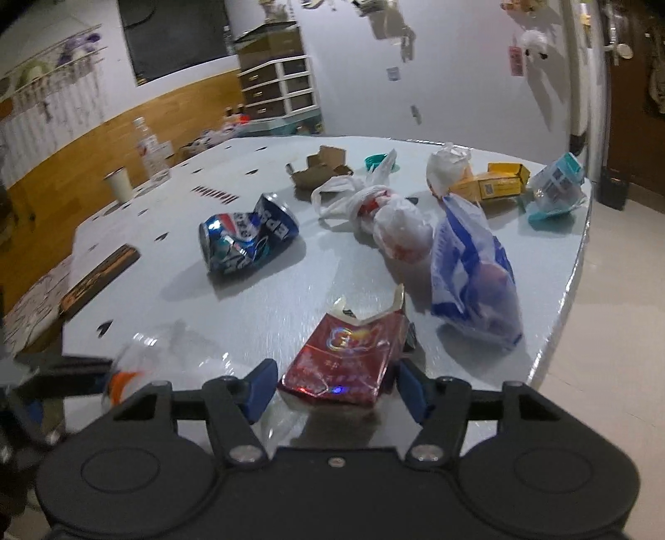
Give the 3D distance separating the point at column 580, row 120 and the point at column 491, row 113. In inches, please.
Around 12.5 inches, point to point.
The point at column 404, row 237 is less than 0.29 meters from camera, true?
Yes
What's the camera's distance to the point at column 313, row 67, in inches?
47.9 inches, roughly.
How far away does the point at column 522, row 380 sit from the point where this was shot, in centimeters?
Approximately 16.0 centimeters.
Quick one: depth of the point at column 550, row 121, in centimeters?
I'd estimate 69.5 centimeters.
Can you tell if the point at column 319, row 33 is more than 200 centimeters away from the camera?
No
